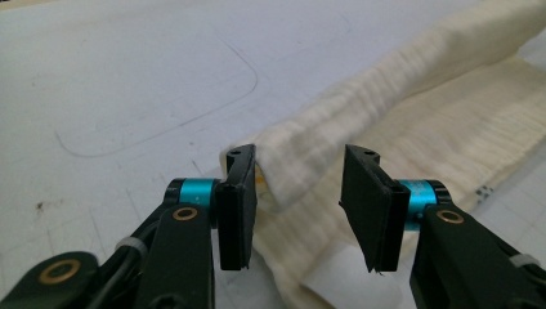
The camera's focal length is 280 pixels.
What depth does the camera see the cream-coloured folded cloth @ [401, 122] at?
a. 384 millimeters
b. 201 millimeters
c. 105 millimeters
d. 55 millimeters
b
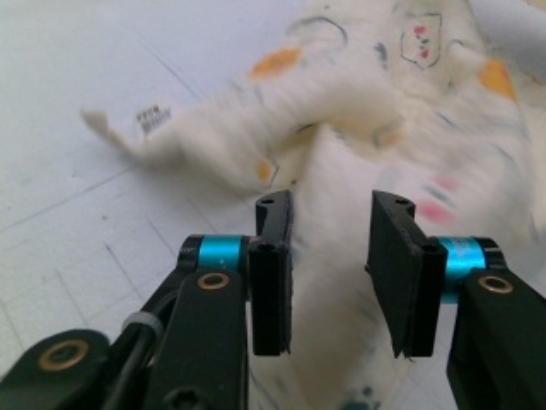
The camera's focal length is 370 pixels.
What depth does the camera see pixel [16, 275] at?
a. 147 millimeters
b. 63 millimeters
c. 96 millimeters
a
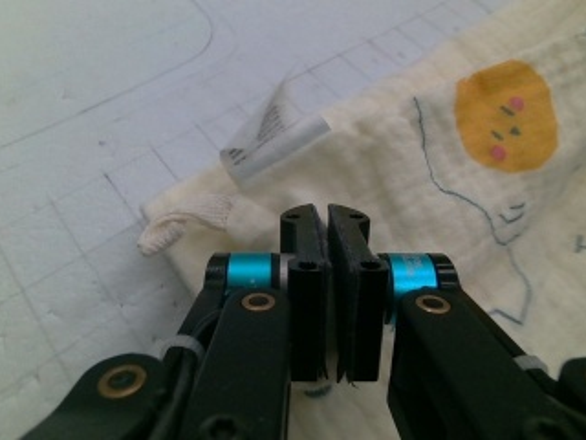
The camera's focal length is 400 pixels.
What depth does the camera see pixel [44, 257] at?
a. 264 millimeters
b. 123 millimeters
b
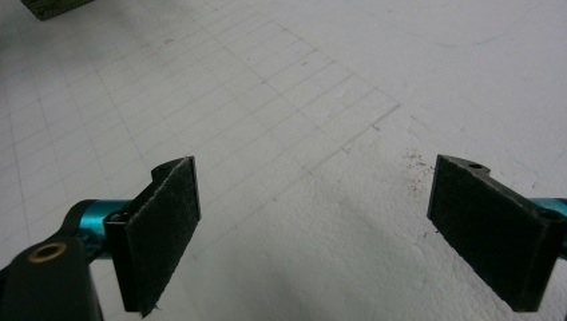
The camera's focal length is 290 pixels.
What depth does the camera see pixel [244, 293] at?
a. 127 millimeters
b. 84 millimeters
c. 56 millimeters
a
